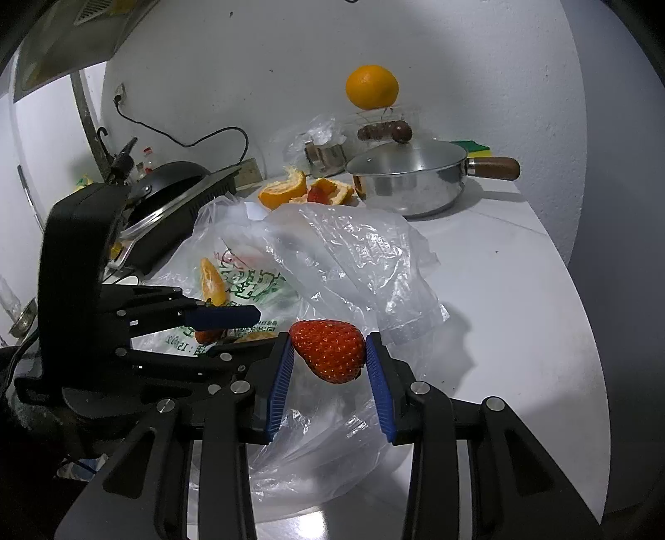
Could you estimate how far the surface at x=137, y=259 is from the camera? 39.0cm.
State how much farther from the camera the surface at x=464, y=97 is than the surface at x=274, y=383. 31.6cm.
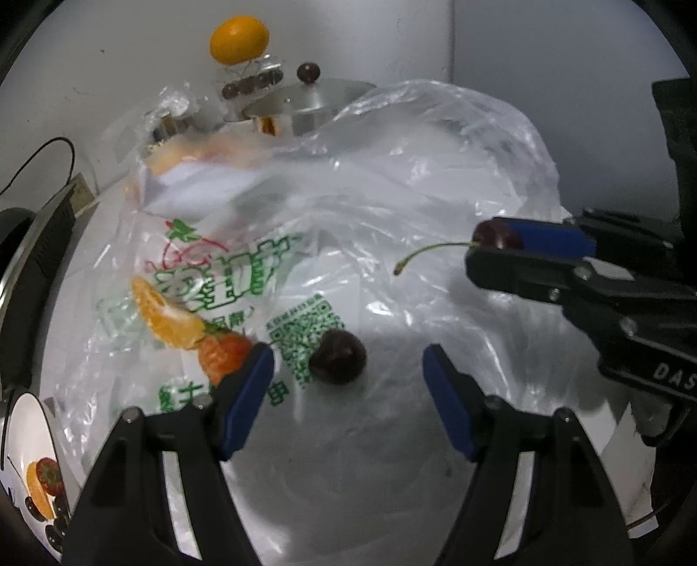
Could you estimate how far the surface at x=199, y=476 is from the camera? 4.4cm.
State how much farther from the camera the surface at x=191, y=285 is than the surface at x=534, y=286. 10.3cm.
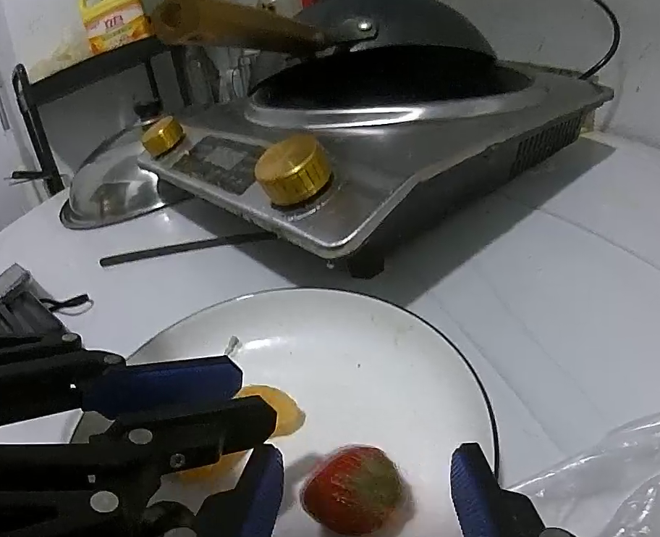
Could you estimate how far the surface at x=274, y=403 is from the camera? 18.8cm.
State how much farther from the camera the surface at x=94, y=153 is than the surface at x=494, y=211. 21.5cm.
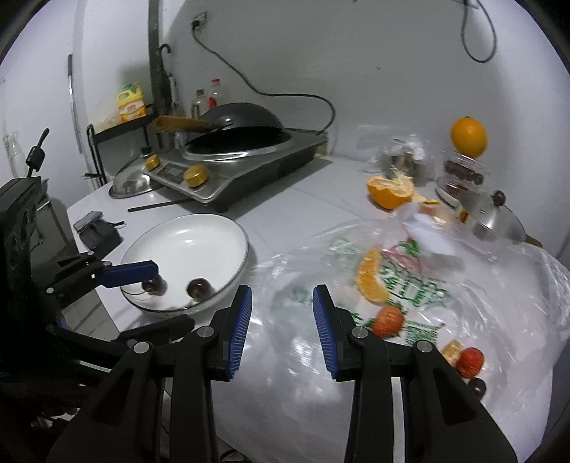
Could you estimate how far the surface at x=241, y=410 is from the camera? 13.9cm.
State how much farther from the camera the surface at x=146, y=150 is than the surface at x=405, y=162. 12.7cm.
